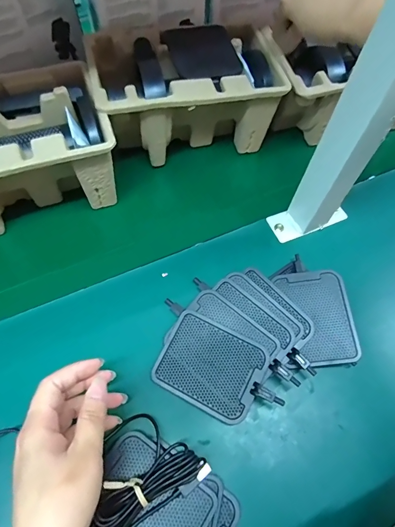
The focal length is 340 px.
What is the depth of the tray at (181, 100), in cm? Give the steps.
Edges: (90, 88), (290, 88)
Real size ≈ 26.3 cm
Apparent size = 290 − 90 = 200 px
Depth = focal length × real size ÷ apparent size = 340 × 26.3 ÷ 200 = 44.7 cm
